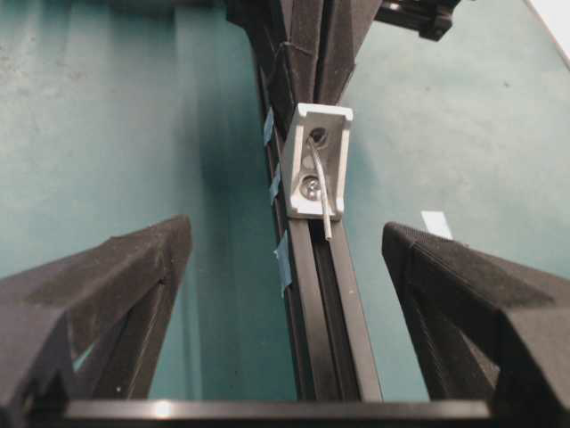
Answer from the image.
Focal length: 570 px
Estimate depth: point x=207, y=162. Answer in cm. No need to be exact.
25cm
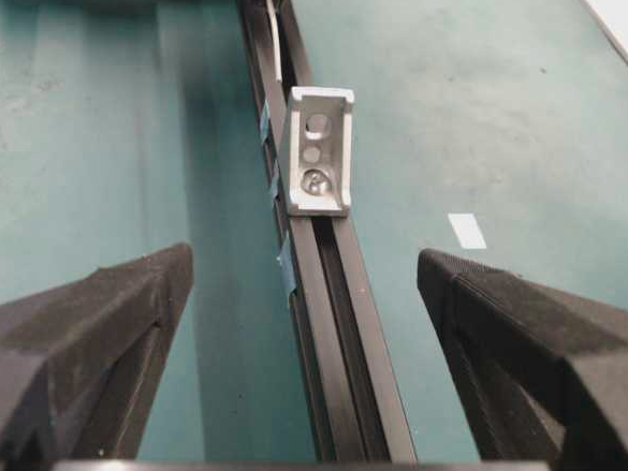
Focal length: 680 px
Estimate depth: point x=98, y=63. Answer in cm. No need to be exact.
29cm
